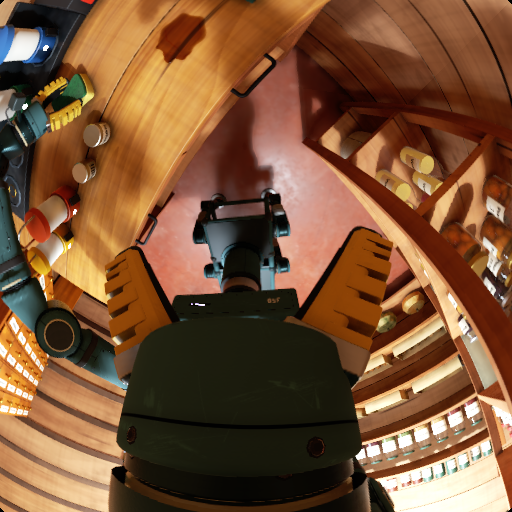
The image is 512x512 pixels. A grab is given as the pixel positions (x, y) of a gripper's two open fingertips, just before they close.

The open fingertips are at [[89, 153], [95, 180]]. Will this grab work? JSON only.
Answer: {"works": true}

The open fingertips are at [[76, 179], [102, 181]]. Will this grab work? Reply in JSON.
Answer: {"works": false, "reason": "slips"}

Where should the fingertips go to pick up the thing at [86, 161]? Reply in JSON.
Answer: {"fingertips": [[82, 155], [93, 181]]}

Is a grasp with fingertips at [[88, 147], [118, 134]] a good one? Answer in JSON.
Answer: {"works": true}

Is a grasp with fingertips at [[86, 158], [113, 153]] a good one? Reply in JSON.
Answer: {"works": false, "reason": "misses"}

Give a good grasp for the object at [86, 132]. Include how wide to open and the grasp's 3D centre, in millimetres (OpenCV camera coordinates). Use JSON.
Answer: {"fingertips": [[98, 117], [103, 148]], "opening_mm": 68, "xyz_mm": [-310, -246, 304]}

